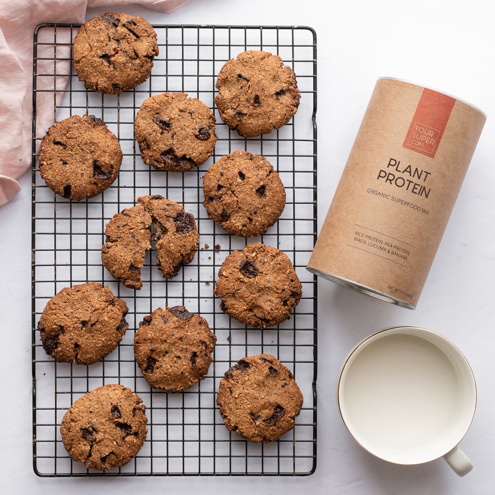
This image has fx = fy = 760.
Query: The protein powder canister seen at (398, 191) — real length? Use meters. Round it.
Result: approx. 0.17 m
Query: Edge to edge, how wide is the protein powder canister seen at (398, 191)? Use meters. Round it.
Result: approx. 0.09 m
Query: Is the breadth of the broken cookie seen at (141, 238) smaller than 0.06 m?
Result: no
